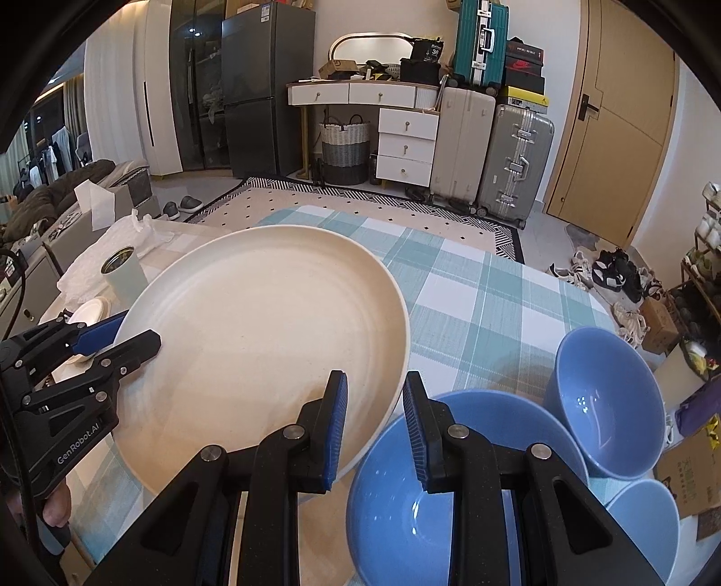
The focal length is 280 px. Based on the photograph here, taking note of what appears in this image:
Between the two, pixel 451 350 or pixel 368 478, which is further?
pixel 451 350

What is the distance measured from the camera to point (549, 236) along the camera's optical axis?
1.757 m

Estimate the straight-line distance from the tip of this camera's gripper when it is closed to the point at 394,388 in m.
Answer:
0.010

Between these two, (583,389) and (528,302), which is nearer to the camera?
(583,389)

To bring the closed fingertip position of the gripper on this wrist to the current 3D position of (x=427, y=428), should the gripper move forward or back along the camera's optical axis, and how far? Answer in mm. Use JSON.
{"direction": "back", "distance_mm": 50}

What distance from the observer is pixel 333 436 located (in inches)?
3.22

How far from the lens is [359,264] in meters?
0.181

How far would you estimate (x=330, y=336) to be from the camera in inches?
6.67

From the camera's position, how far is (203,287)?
186mm

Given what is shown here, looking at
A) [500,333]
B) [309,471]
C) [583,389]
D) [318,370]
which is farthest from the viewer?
[500,333]

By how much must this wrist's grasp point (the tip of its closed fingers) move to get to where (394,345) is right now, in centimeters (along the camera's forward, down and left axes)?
(2.0, -1.8, -1.1)

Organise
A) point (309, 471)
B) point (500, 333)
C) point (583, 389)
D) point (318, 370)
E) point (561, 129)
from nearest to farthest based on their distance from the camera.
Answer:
point (309, 471)
point (318, 370)
point (583, 389)
point (500, 333)
point (561, 129)

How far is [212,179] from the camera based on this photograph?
214.3 cm

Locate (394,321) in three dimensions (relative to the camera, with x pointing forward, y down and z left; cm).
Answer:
(15.6, 0.5, -1.2)

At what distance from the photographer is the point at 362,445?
0.123 m

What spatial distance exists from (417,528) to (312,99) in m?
2.221

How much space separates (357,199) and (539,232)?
4.551 feet

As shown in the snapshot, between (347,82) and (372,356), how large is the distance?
6.592ft

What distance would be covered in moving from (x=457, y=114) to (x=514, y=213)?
78.1 centimetres

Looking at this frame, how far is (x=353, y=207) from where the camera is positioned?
171.7 centimetres

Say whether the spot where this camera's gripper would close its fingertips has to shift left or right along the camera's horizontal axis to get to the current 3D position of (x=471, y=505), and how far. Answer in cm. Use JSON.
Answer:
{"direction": "right", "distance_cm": 2.1}

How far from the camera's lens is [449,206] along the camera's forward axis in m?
1.801

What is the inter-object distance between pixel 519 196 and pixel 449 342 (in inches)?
67.24

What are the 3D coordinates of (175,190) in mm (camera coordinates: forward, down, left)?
(2005, -1187, 1952)

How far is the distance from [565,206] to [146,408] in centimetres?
284.0

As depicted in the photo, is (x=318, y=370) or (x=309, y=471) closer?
(x=309, y=471)

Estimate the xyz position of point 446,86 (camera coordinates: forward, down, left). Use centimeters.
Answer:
(127.6, -143.1, -46.5)
